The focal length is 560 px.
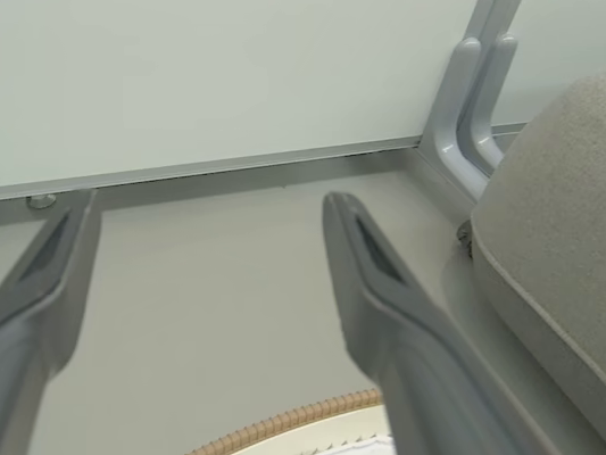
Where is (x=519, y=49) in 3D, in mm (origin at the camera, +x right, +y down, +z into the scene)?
(307, -257, 840)

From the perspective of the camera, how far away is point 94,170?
64.1 cm

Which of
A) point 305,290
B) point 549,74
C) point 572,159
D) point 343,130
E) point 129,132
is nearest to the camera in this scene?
point 572,159

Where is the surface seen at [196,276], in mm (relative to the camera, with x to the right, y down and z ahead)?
(-128, 60, 670)

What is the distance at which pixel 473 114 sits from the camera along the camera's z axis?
864 millimetres

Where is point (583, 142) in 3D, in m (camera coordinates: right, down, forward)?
(0.242, -0.076, 0.528)

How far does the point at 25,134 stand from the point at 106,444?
0.332m

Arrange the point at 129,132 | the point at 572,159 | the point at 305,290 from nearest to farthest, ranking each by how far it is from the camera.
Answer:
the point at 572,159
the point at 129,132
the point at 305,290

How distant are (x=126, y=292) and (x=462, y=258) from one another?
44.2 cm

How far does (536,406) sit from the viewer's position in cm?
64.4

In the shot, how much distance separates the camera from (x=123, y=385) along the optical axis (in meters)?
0.550

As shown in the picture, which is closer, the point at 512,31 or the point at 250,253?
the point at 250,253

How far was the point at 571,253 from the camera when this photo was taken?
545mm

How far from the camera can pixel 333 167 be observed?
2.909 feet

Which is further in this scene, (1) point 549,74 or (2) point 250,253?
(1) point 549,74

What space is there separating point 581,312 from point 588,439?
16.5 cm

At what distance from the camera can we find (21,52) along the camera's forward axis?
504 millimetres

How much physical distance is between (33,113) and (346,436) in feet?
1.436

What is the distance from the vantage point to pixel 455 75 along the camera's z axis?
79.3 centimetres

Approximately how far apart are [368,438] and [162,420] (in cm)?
19.8

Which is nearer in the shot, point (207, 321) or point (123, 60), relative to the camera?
point (123, 60)

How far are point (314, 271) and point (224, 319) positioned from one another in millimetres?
139

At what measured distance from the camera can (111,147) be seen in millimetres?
629
